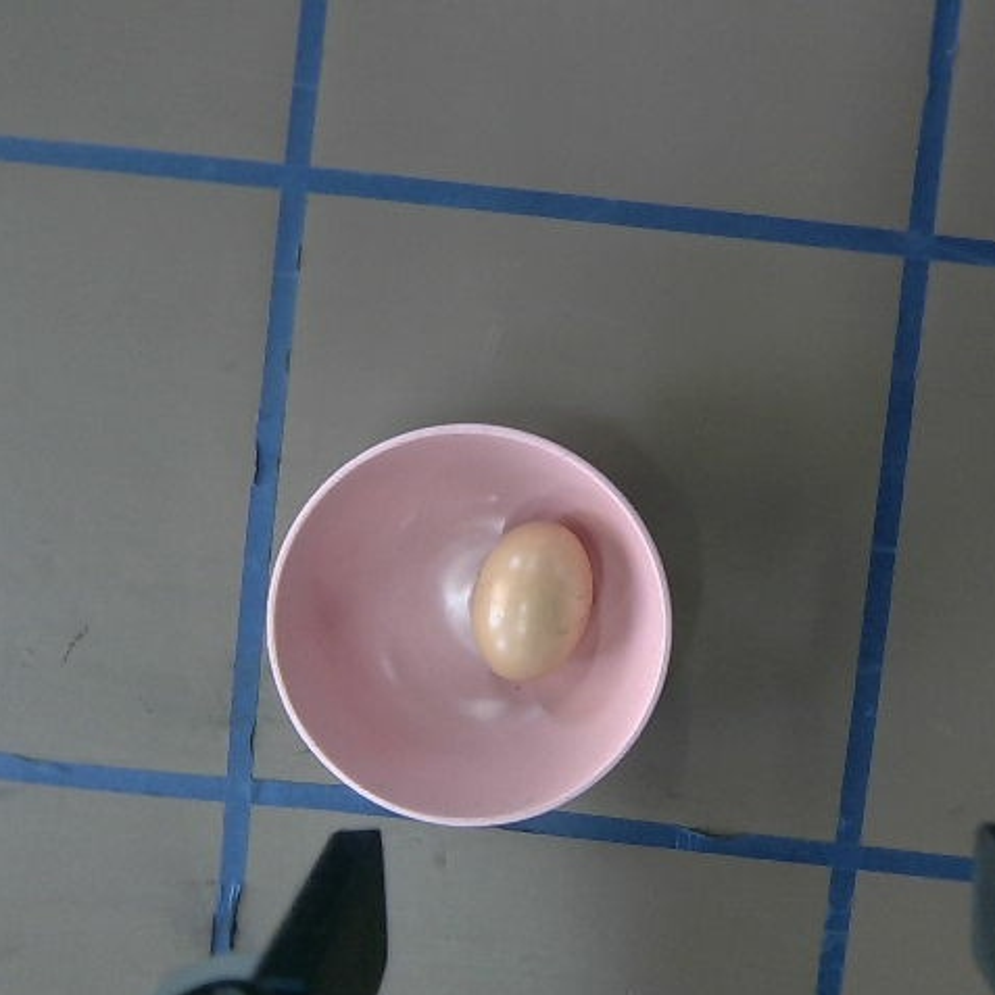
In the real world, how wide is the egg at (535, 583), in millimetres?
42 millimetres
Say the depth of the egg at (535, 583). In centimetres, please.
33.7 centimetres
